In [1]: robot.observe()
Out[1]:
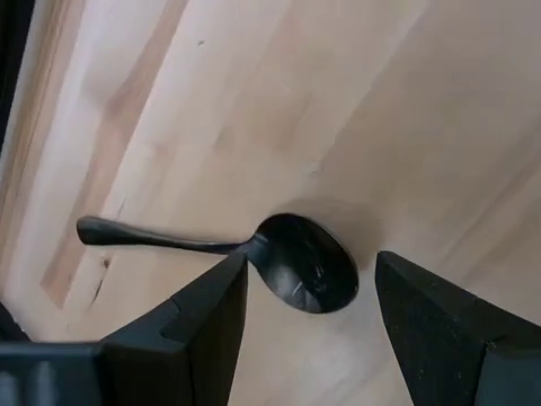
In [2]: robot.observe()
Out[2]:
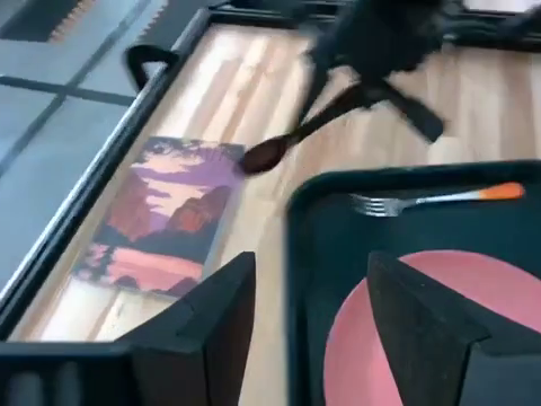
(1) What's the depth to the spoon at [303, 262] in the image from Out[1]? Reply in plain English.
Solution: Somewhere near 140mm.
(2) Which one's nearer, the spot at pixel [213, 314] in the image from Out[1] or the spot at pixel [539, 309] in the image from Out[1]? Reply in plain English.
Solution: the spot at pixel [213, 314] in the image from Out[1]
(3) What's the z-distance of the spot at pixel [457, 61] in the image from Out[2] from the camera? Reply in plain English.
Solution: 561mm, roughly.
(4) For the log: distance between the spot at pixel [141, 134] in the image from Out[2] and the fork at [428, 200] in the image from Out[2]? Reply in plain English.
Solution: My estimate is 408mm.
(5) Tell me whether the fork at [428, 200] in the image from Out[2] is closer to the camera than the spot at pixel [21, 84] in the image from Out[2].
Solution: yes
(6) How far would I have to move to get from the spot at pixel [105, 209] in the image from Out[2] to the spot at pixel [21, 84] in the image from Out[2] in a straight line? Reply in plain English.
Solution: About 2081mm.
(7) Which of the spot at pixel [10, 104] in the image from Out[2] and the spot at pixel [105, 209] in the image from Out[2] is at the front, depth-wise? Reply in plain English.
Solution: The closer one is the spot at pixel [105, 209] in the image from Out[2].
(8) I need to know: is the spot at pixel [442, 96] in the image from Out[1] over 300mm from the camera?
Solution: no
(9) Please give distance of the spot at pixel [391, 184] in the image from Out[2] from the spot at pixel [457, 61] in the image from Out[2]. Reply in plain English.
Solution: Roughly 273mm in a straight line.
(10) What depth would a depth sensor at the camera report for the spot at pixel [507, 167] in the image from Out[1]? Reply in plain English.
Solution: Close to 112mm.
